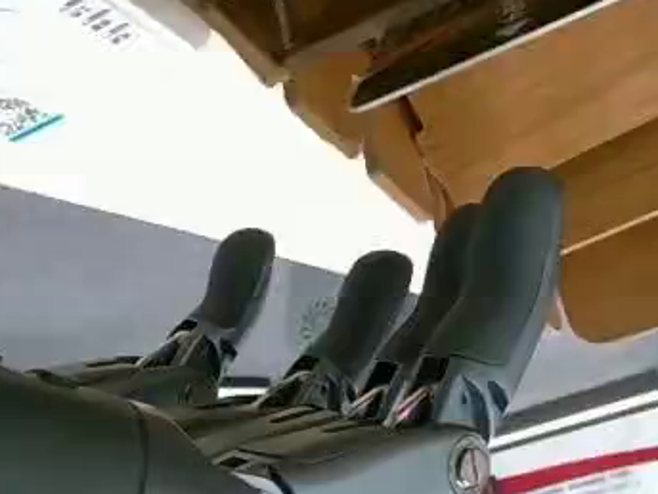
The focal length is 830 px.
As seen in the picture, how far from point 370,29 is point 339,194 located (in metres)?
0.29

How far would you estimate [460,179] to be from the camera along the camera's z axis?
7.75 inches

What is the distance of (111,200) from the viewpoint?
390mm

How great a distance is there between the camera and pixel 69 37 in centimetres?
23.5

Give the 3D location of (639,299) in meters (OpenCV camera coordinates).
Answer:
(0.080, 0.014, 0.206)

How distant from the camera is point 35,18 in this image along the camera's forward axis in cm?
22.4

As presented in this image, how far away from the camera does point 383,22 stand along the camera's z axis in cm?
14.1

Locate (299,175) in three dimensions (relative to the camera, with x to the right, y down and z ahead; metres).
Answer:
(-0.013, -0.035, 0.406)

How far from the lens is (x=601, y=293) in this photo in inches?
8.35

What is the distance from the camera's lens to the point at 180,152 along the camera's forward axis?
36.0 cm

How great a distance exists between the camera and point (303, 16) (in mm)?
155

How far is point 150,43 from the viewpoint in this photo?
0.787 feet

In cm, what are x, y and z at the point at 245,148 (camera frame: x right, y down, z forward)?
(-3.5, -4.3, 36.6)

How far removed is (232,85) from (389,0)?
182 millimetres
